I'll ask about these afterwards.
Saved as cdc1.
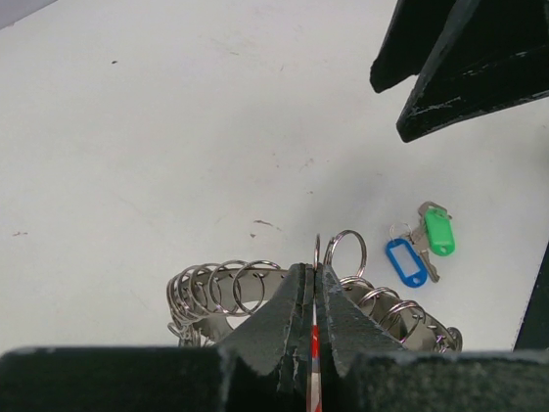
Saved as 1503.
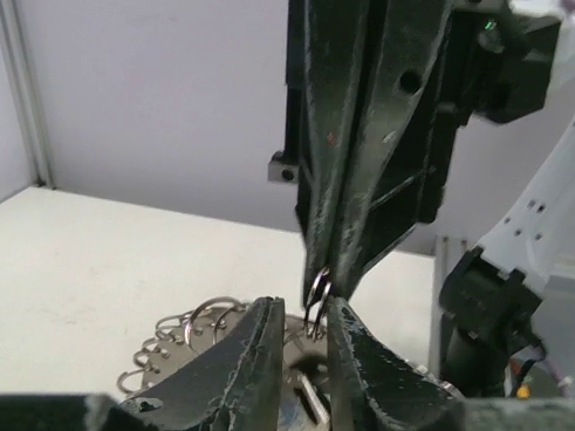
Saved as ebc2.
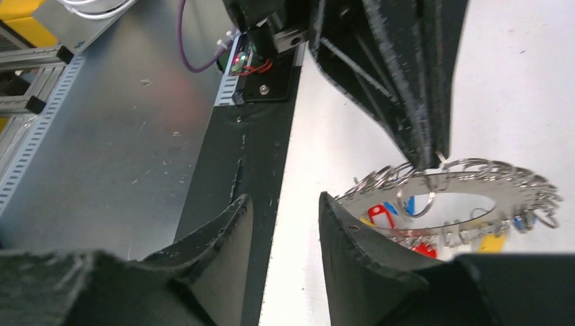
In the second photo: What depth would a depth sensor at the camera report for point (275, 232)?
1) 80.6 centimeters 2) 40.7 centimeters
1)
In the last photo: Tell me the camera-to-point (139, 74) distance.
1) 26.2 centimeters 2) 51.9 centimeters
2)
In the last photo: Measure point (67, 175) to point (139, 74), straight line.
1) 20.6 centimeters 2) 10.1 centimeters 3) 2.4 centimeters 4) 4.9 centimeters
1)
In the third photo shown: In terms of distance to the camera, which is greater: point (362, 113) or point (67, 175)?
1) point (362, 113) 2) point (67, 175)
2)
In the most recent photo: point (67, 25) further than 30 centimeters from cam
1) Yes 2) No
1)
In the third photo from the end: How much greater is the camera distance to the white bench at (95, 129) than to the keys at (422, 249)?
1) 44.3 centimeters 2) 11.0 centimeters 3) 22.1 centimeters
2)
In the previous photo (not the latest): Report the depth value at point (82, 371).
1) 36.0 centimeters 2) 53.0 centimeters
2)
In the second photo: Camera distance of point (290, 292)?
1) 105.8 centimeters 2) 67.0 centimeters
2)
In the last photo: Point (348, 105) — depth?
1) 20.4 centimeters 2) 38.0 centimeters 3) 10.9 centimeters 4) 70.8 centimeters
2)
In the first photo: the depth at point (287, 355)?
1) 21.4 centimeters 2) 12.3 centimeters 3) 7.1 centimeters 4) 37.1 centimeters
3)
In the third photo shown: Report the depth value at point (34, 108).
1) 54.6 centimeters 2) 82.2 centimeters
1)
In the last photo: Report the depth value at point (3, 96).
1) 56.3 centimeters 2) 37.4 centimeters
1)
